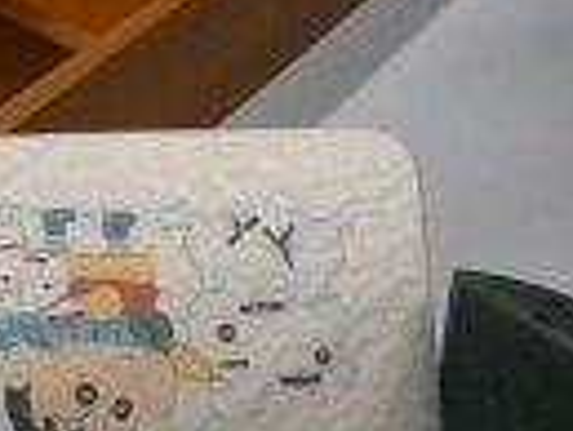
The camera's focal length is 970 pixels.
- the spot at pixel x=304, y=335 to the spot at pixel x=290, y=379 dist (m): 0.005
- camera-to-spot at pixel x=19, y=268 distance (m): 0.093
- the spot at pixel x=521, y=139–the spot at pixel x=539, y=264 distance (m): 0.047
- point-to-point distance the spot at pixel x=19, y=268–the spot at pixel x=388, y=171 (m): 0.039
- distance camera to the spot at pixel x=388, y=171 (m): 0.104
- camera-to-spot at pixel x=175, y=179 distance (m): 0.099
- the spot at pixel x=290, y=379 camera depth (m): 0.094
